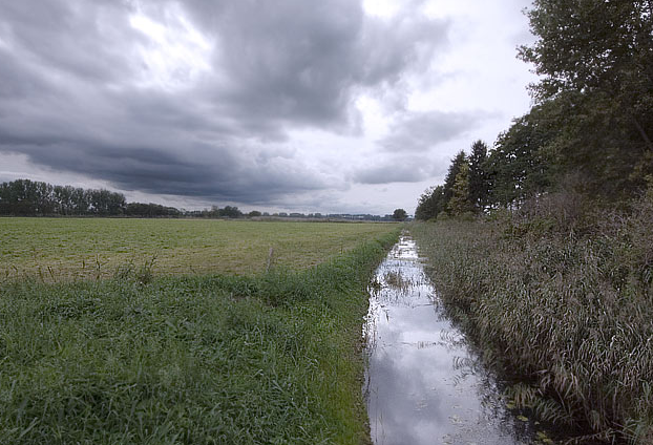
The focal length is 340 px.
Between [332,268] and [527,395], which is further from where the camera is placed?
[332,268]

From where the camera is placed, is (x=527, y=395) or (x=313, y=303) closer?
(x=527, y=395)

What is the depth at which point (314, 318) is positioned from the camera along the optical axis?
24.5 ft

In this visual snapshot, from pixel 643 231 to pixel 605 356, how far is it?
2506 millimetres

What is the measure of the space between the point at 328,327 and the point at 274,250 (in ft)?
56.8

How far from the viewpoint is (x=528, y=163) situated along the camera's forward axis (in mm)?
36283

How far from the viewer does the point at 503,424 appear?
194 inches

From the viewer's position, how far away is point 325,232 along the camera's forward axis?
49.4 metres

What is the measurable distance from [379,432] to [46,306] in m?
5.65

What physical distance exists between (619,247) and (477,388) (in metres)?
3.69

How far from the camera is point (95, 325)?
493 cm

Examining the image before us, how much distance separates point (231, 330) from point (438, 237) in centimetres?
2098

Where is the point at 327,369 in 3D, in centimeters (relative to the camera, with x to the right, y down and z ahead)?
(1, 244, 549)

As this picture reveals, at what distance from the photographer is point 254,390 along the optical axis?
3.94 metres

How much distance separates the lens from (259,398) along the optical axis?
12.5ft

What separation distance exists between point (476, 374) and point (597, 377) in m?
2.09

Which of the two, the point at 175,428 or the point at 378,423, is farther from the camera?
the point at 378,423

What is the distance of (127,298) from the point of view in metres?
6.27

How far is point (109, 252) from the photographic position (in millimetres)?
21011

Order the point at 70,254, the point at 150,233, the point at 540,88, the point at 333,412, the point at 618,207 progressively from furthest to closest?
the point at 150,233 → the point at 70,254 → the point at 540,88 → the point at 618,207 → the point at 333,412

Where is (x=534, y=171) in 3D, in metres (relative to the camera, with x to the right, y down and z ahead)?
(19.84, -4.70, 32.39)

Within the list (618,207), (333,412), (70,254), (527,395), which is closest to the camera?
(333,412)

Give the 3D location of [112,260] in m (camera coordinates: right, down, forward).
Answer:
(-11.06, 2.06, 17.57)
